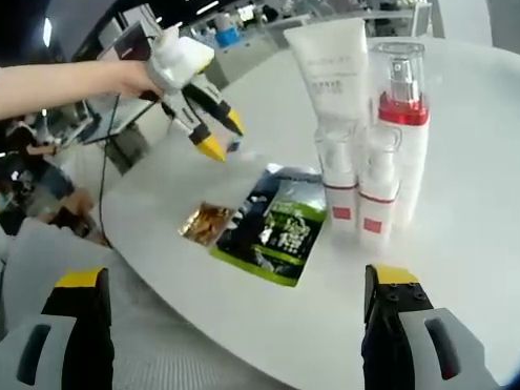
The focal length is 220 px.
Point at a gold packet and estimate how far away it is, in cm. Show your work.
Pixel: (208, 221)
Edges: (192, 240), (219, 207)
Span in pixels = √((219 − 192)² + (240 − 207)²) = 43 px
Physical span ≈ 5.9 cm
Distance = focal length × physical span / span in pixels = 220 × 5.9 / 43 = 30.2 cm
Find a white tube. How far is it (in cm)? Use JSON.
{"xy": [329, 49], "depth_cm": 12.6}
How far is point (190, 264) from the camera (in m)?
0.254
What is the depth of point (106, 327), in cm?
6.6
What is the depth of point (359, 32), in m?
0.105
